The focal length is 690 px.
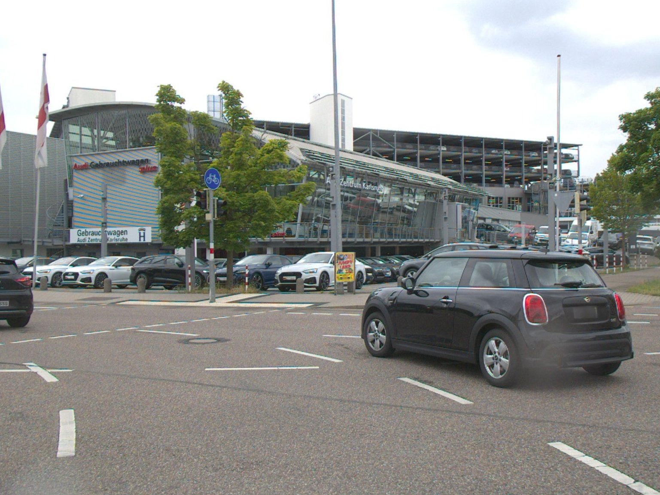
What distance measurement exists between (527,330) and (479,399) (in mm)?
922

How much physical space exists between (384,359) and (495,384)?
84.3 inches

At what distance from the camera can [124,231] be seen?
49215 millimetres

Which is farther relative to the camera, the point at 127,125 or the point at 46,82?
the point at 127,125

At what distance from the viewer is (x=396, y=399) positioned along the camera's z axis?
22.0 feet

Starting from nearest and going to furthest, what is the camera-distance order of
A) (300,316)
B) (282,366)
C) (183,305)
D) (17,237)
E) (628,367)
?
1. (628,367)
2. (282,366)
3. (300,316)
4. (183,305)
5. (17,237)

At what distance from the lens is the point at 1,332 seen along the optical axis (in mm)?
12935

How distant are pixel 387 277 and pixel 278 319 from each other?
87.8ft

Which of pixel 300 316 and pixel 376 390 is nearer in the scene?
pixel 376 390

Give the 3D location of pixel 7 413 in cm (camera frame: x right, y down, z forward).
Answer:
(-299, 146, 654)

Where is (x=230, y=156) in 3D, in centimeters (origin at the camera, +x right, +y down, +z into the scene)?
(-339, -297, 2371)

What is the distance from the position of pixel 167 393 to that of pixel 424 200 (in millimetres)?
54487

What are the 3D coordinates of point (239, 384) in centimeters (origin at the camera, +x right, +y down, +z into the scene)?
(-99, 142, 759)

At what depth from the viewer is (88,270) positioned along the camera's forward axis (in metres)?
29.4

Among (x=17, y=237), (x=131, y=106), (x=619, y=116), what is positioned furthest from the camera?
(x=17, y=237)

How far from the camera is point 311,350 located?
33.7ft

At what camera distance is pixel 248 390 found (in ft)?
23.7

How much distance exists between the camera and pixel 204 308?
61.0 ft

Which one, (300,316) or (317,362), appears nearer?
(317,362)

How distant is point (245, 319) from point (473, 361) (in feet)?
26.9

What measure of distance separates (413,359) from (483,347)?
63.9 inches

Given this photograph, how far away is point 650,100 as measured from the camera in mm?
28761

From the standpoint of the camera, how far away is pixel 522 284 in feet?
26.1
